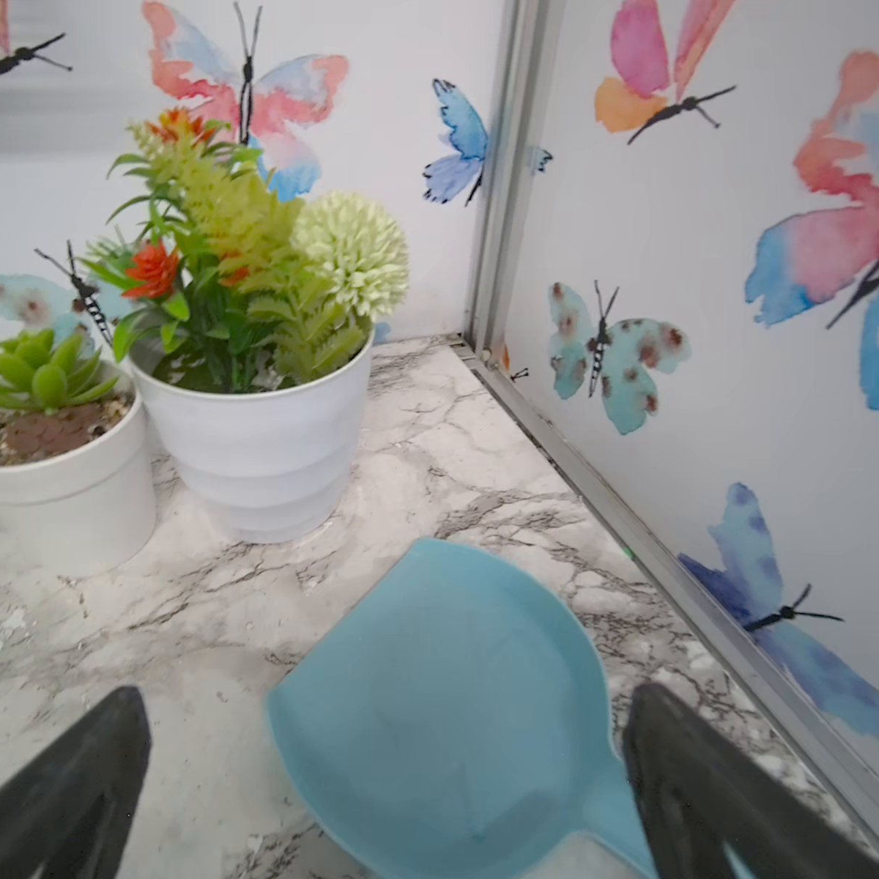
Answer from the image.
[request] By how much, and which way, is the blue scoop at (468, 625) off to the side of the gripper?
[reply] right by 1.9 in
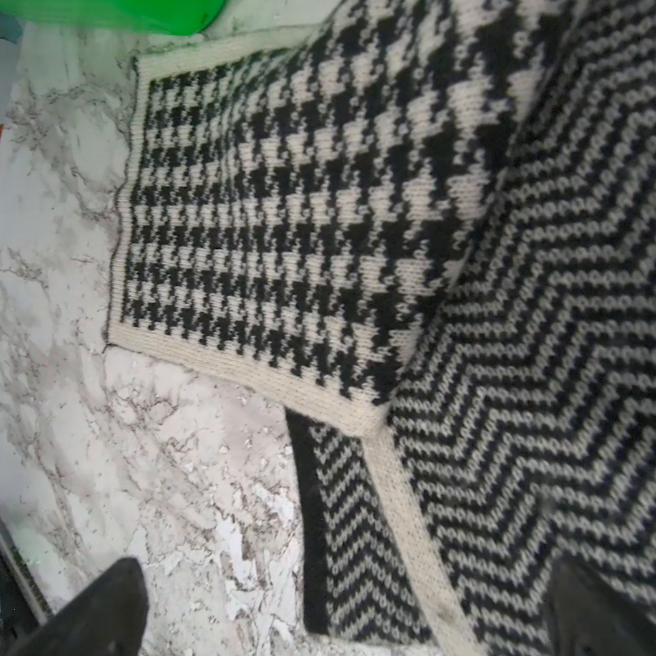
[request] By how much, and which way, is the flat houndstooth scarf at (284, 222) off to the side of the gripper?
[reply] left by 1.0 in
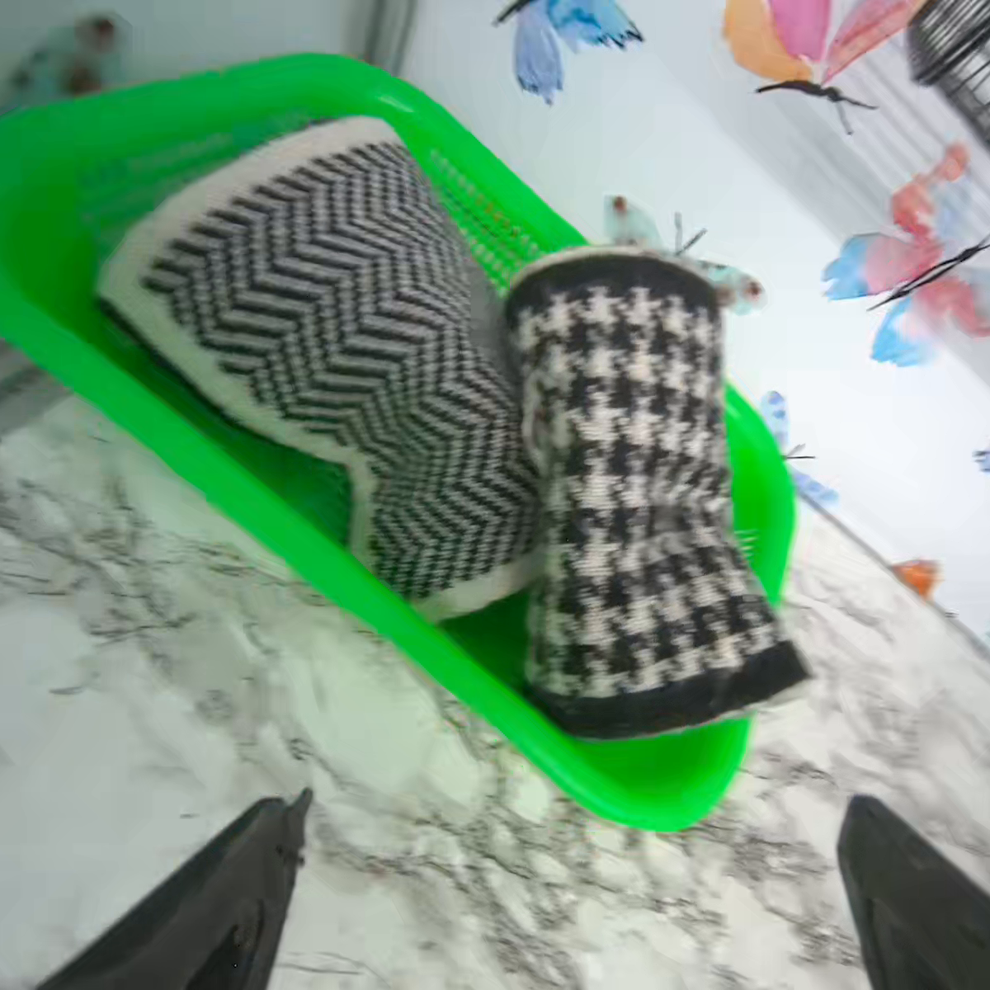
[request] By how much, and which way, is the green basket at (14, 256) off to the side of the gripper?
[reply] left by 7.7 in
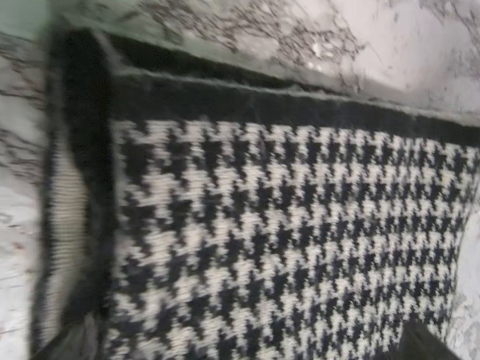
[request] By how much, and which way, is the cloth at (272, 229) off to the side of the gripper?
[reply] right by 0.8 in
